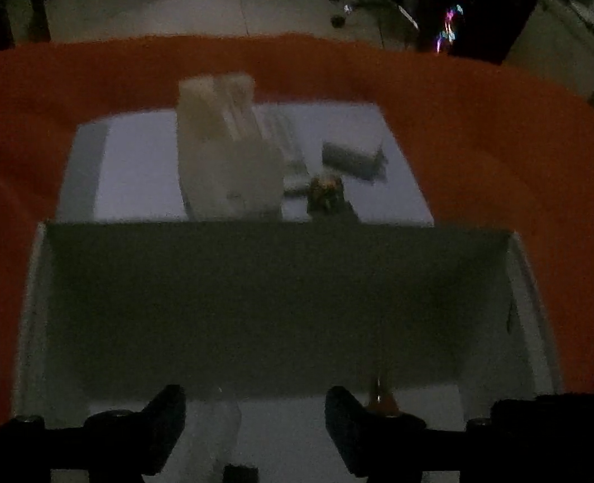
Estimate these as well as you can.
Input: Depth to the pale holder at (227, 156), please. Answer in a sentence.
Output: From the viewpoint of this photo, the pale holder at (227, 156) is 13.8 inches away.
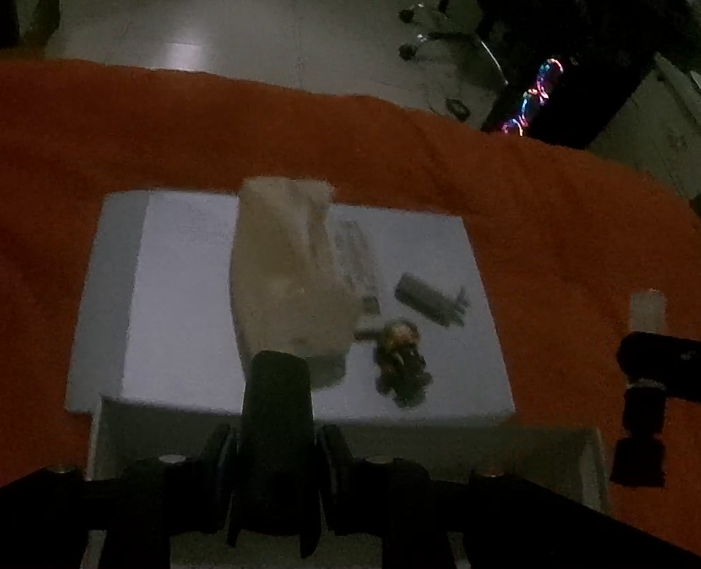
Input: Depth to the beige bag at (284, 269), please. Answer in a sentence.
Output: From the viewpoint of this photo, the beige bag at (284, 269) is 14.8 inches away.
